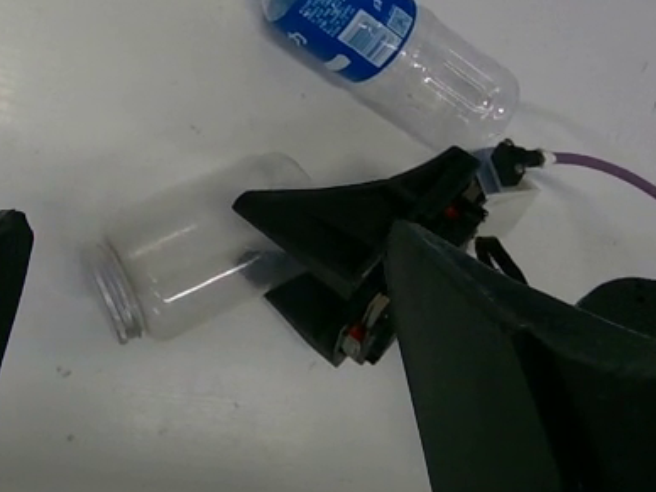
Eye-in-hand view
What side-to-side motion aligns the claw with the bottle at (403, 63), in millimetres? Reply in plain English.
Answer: Measured sideways from the fingers, the position of the bottle at (403, 63) is 106 mm to the right.
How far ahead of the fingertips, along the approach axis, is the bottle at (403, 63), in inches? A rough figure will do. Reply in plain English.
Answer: Looking down the gripper's axis, the fingertips are behind the bottle at (403, 63) by 8 in.
